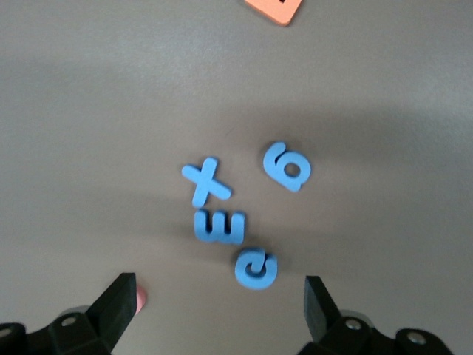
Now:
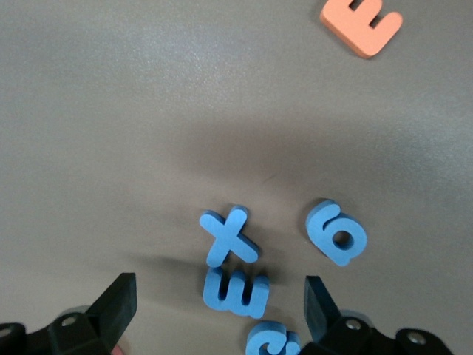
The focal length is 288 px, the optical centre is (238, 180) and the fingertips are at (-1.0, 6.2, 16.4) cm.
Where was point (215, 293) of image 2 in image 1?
[203, 228]
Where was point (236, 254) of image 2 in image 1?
[213, 194]
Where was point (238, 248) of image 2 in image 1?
[214, 189]
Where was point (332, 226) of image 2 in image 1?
[281, 160]
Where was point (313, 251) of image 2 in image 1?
[273, 183]
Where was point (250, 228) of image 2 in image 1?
[221, 172]
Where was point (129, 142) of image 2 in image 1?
[121, 120]
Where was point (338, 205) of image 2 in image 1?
[284, 143]
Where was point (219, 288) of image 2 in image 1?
[206, 224]
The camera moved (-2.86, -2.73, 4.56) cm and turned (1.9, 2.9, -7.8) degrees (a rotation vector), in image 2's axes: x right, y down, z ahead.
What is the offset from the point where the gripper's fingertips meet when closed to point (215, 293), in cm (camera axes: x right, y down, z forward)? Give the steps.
In image 1: (203, 228)
Lens distortion: small
With the camera's turn undone = (203, 228) rotated by (-1.9, -2.9, 7.8) degrees = (181, 232)
Disparity in y = 232 − 293 = -61 px
Pixels from centre = 232 − 180 = 52 px
Depth = (focal length × move down − pixels from centre × move ahead) ÷ disparity = (288 × (-2.73) − 52 × 4.56) ÷ (-61) = (-786.24 − 237.12) ÷ (-61) = -1023.36 ÷ (-61) = 16.8 cm
Right of the camera = (x − centre x) × depth ÷ focal length = (215 − 238) × 16.8 ÷ 288 = -1.3 cm
Down from the camera = (y − centre y) × depth ÷ focal length = (293 − 180) × 16.8 ÷ 288 = 6.6 cm
From the fingertips = (right, down, depth) − fingertips = (-1.3, 6.6, 16.8) − (-1.0, 6.2, 16.4) = (-0.3, 0.4, 0.4) cm
Would closing now pinch that exact spot? yes
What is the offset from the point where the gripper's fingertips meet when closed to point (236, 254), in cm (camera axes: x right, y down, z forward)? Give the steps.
In image 1: (213, 194)
Lens distortion: small
With the camera's turn undone = (213, 194) rotated by (-1.9, -2.9, 7.8) degrees = (196, 199)
Disparity in y = 199 − 254 = -55 px
Pixels from centre = 199 − 180 = 19 px
Depth = (focal length × move down − pixels from centre × move ahead) ÷ disparity = (288 × (-2.73) − 19 × 4.56) ÷ (-55) = (-786.24 − 86.64) ÷ (-55) = -872.88 ÷ (-55) = 15.9 cm
Right of the camera = (x − centre x) × depth ÷ focal length = (236 − 238) × 15.9 ÷ 288 = -0.1 cm
Down from the camera = (y − centre y) × depth ÷ focal length = (254 − 180) × 15.9 ÷ 288 = 4.1 cm
From the fingertips = (right, down, depth) − fingertips = (-0.1, 4.1, 15.9) − (-1.0, 6.2, 16.4) = (0.9, -2.1, -0.5) cm
Would closing now pinch that exact spot? no
